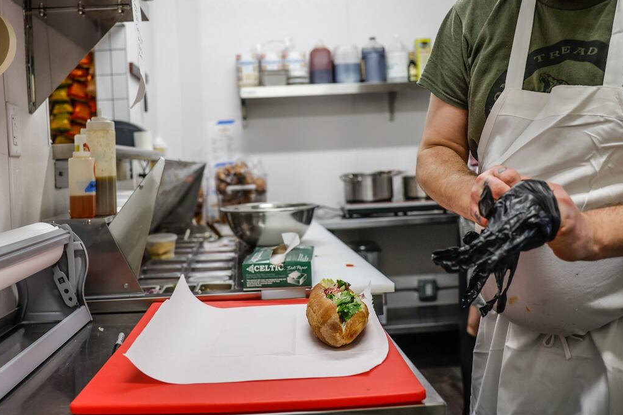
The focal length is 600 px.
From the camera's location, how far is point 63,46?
5.07 ft

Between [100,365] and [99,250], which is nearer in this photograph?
[100,365]

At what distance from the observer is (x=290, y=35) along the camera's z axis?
3.97 metres

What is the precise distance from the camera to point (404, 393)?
850 mm

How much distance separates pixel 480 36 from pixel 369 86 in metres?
2.47

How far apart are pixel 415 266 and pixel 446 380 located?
882 millimetres

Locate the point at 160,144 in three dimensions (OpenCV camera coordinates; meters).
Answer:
(-0.73, -0.30, 2.83)

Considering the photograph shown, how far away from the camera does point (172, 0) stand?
3821 mm

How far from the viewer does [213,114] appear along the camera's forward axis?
3.97 m

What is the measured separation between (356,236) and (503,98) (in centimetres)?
277

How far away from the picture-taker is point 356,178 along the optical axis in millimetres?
3651

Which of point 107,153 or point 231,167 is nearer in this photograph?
point 107,153

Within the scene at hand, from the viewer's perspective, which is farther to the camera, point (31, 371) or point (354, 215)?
point (354, 215)

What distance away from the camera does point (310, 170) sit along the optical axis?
4057mm

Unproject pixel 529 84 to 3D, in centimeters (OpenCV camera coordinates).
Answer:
(43, -25, 120)

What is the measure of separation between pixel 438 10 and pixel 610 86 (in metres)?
3.19

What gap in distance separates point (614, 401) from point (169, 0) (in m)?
3.49

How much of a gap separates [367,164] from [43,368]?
3261 millimetres

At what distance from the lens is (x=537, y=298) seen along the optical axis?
3.84 ft

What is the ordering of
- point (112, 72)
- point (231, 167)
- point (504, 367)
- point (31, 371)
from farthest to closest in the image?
point (231, 167), point (112, 72), point (504, 367), point (31, 371)

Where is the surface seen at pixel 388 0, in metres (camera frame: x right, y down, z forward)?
(0.52, -1.41, 4.03)

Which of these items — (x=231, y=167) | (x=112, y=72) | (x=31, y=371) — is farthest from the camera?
(x=231, y=167)

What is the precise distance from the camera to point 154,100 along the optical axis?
12.4ft
